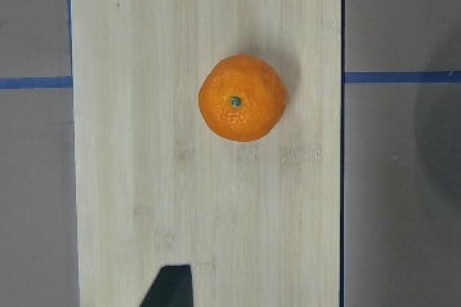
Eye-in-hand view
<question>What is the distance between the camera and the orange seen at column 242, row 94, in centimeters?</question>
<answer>47.1 cm or so.</answer>
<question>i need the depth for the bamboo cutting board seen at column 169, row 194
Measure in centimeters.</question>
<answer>Approximately 54.8 cm.</answer>
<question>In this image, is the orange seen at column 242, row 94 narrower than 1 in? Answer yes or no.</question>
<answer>No</answer>
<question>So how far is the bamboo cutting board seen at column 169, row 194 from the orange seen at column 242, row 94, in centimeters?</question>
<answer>Just about 14.2 cm.</answer>
